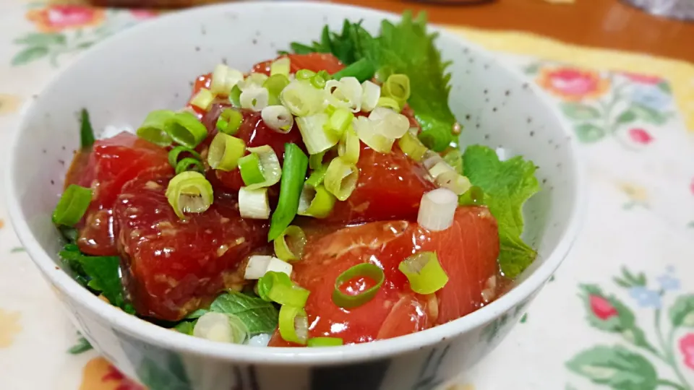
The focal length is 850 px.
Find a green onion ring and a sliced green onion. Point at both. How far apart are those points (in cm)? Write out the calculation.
Green onion ring: at (362, 295), depth: about 18.4 cm
Sliced green onion: at (289, 189), depth: about 19.8 cm
Gap in the image plane: about 2.8 cm
Depth gap = 19.8 - 18.4 = 1.4 cm
Distance = sqrt(gap in the image plane^2 + depth gap^2) = sqrt(2.8^2 + 1.4^2) = 3.1 cm
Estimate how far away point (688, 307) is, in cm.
25.8
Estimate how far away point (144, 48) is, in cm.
25.5
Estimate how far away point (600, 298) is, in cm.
25.9
